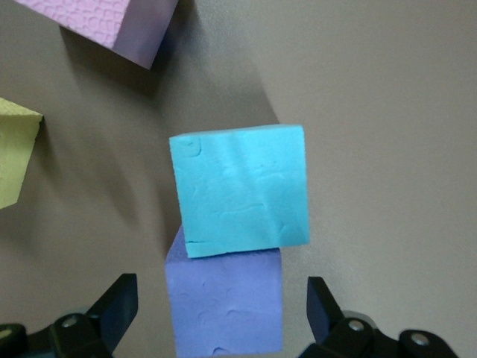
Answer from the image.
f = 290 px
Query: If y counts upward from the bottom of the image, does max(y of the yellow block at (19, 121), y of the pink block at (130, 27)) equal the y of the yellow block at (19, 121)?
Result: No
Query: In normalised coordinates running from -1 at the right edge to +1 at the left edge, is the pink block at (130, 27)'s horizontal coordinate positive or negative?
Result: Positive
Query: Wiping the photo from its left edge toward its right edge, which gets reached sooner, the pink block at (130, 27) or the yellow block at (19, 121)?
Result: The yellow block
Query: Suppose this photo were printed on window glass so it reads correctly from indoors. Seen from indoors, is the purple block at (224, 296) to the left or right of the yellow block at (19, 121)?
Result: Right
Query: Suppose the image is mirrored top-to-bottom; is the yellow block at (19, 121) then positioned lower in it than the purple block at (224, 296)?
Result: Yes
